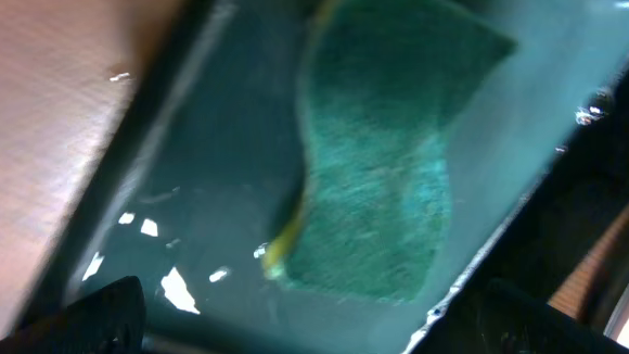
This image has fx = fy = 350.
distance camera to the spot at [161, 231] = 140 millimetres.
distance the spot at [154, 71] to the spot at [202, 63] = 16 millimetres.
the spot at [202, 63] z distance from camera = 121 millimetres.
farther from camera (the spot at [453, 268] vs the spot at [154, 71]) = The spot at [453, 268].
